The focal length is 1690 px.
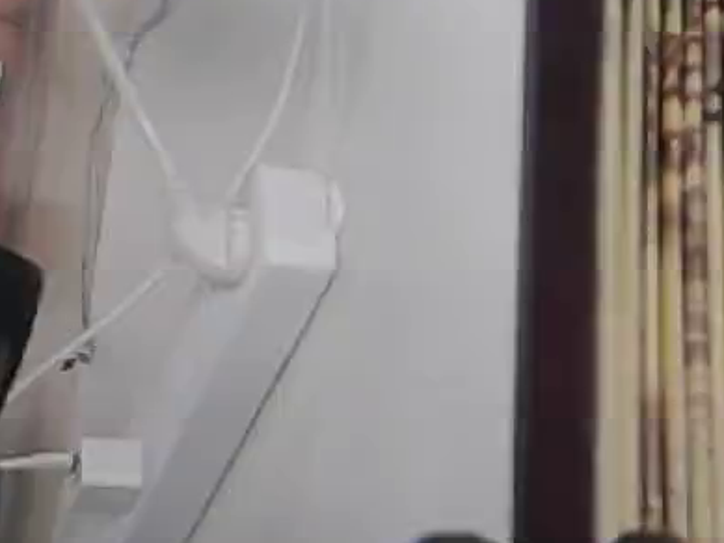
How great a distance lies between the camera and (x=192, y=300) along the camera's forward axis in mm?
759

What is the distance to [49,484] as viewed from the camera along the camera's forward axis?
116.1cm

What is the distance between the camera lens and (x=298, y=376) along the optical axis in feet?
2.392

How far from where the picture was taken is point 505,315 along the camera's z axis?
0.547m

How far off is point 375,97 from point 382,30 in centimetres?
2.8

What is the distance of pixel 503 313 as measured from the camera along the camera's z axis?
0.547 meters

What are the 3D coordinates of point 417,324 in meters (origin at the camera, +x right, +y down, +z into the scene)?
(0.020, 0.019, 0.613)

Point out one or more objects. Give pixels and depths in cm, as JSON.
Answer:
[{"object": "white power strip", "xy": [183, 456], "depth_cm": 81.8}]

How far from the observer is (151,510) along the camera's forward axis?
33.73 inches

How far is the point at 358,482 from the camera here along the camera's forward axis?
652mm

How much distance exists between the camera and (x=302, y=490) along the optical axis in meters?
0.709

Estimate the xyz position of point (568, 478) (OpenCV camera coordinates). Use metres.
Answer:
(0.014, 0.014, 0.114)
